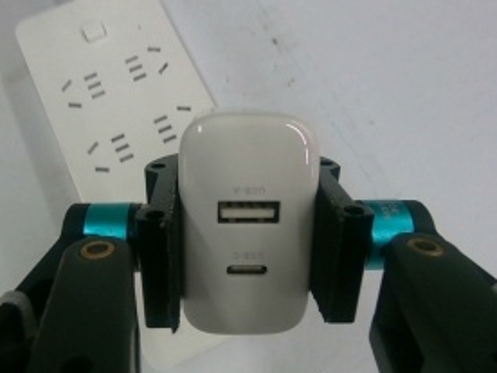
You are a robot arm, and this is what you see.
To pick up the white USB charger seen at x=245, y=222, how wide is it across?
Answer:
About 1.2 inches.
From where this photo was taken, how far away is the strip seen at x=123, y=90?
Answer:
I'd say 8.6 inches.
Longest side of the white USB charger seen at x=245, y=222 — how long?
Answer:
around 2.1 inches
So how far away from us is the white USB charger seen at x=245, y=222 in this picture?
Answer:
Depth: 3.5 inches.
